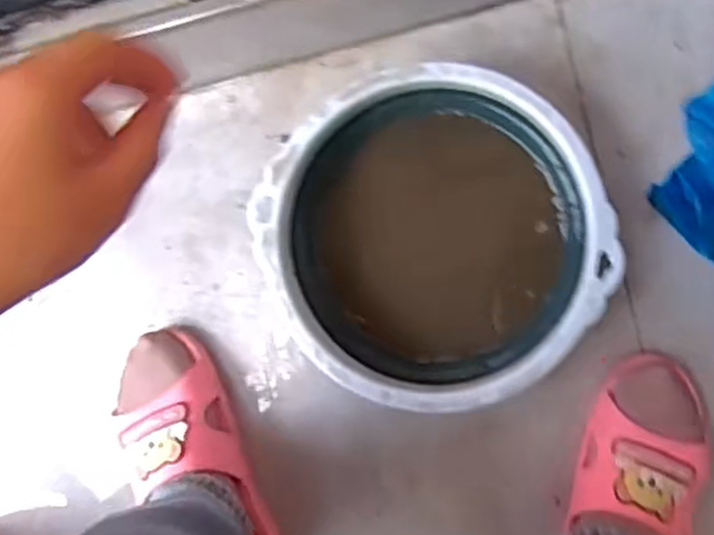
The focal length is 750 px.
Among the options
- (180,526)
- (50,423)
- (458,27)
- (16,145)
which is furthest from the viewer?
(50,423)

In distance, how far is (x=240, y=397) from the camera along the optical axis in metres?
0.63

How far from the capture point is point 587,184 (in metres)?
0.48

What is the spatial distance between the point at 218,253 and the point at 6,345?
12.24 inches

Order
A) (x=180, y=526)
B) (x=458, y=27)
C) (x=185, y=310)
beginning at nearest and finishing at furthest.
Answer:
1. (x=180, y=526)
2. (x=458, y=27)
3. (x=185, y=310)

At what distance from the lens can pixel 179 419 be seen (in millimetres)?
593

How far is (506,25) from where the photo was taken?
0.57 meters

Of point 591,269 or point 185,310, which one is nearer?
point 591,269

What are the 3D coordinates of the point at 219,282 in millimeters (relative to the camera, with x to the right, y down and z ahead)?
(-114, 12, 648)

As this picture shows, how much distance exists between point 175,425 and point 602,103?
408 millimetres

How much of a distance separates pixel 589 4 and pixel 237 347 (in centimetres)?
39.8

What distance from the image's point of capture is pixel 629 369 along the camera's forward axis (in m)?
0.54

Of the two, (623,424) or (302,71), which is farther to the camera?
(302,71)

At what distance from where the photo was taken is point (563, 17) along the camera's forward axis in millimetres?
562

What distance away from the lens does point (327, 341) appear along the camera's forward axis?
0.53 metres

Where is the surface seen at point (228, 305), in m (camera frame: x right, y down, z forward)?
(-0.106, 0.031, 0.643)

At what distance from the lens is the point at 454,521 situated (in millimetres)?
596

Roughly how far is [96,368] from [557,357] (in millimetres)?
590

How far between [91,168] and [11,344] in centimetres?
61.1

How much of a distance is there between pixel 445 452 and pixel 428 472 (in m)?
0.02

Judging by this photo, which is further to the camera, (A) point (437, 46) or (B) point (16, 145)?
(A) point (437, 46)

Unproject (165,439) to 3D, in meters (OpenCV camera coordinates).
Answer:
(-0.141, 0.129, 0.588)

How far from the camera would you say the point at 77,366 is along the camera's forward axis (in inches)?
34.55
